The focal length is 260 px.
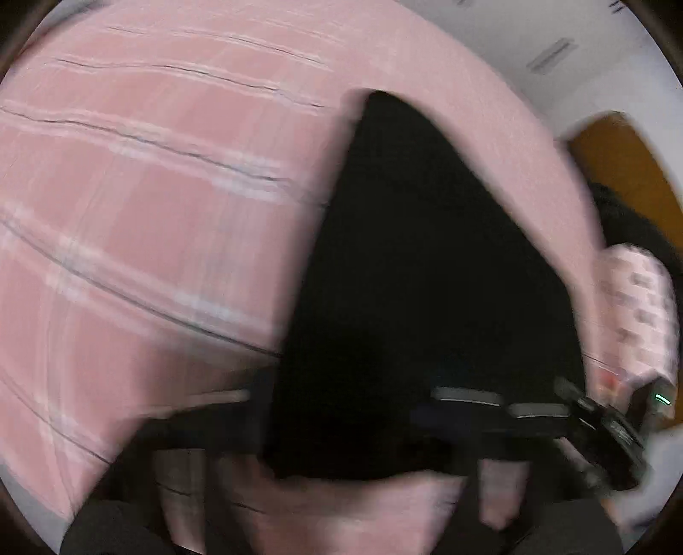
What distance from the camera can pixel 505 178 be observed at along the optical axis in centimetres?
30.5

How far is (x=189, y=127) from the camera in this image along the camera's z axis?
13.5 cm

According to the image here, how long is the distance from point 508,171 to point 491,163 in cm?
5.4

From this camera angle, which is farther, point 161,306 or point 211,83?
point 211,83

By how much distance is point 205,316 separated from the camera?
11.4 centimetres

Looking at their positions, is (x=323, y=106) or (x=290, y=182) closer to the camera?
(x=290, y=182)

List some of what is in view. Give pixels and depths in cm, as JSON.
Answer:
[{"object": "pants", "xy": [427, 278], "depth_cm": 15.8}, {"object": "bedspread", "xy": [150, 214], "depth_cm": 11.3}]

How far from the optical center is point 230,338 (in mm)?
117

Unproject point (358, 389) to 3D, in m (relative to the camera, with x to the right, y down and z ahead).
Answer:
(0.009, 0.054, 0.121)

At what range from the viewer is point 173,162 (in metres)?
0.126

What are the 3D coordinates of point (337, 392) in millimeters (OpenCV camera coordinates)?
(-2, 54, 117)

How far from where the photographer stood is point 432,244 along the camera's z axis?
16.7 centimetres

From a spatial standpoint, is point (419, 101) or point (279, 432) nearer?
point (279, 432)

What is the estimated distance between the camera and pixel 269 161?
154 millimetres

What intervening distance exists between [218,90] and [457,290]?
0.783ft

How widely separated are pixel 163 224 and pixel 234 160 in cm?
6.1

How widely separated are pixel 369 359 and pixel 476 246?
12.7 cm

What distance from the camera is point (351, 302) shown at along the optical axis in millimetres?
134
